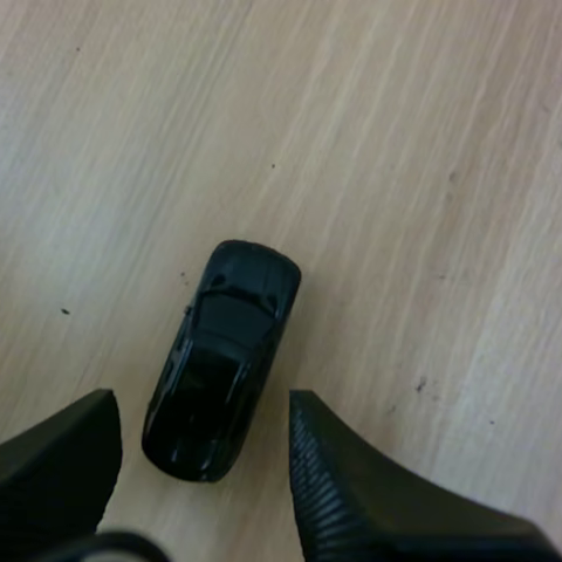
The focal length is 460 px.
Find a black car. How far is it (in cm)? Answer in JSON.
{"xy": [223, 351], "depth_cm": 12.1}
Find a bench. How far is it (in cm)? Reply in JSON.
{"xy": [439, 175], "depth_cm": 14.2}
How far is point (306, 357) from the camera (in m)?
0.139
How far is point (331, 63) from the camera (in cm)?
14.9
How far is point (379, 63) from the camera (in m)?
0.148
